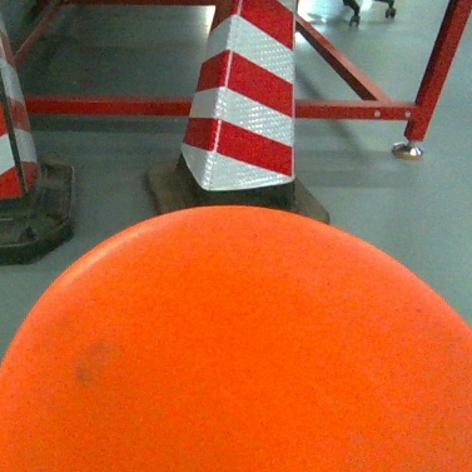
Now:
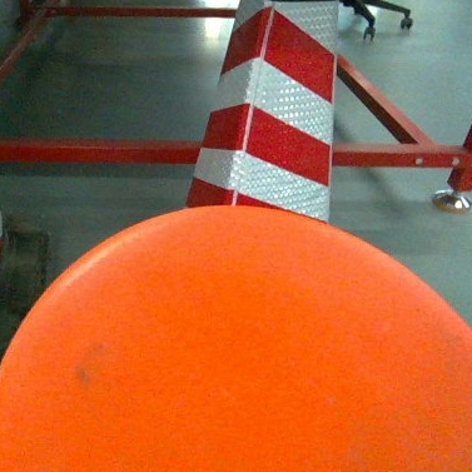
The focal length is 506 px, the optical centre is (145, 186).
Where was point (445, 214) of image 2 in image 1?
[401, 161]
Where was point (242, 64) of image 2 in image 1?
[223, 21]
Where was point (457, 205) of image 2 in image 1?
[412, 153]
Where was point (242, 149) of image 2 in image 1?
[224, 87]
